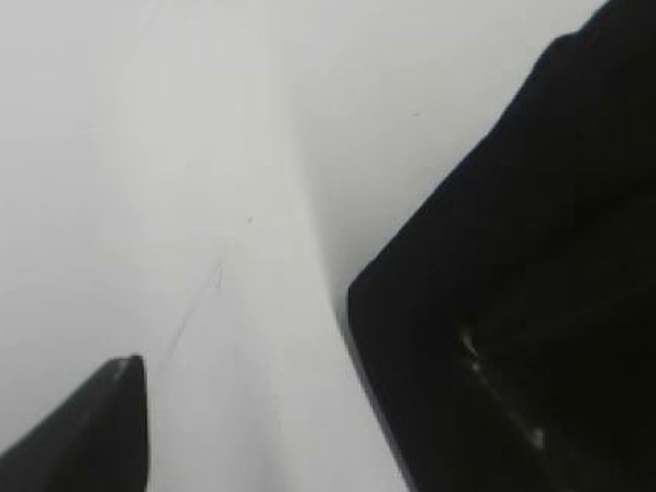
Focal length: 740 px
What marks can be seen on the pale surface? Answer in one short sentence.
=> It has a faint thin streak and a few tiny dark specks.
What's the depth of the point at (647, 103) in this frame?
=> 5.7 inches.
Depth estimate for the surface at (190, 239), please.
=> 11.5 inches.
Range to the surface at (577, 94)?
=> 6.2 inches.
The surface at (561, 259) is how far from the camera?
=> 7.0 inches.
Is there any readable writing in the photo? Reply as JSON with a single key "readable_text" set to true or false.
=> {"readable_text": false}
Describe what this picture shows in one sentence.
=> A blurry close-up of a pale, whitish surface with a large black object covering much of the right side and a small dark shape, probably a gripper finger, in the bottom-left corner.
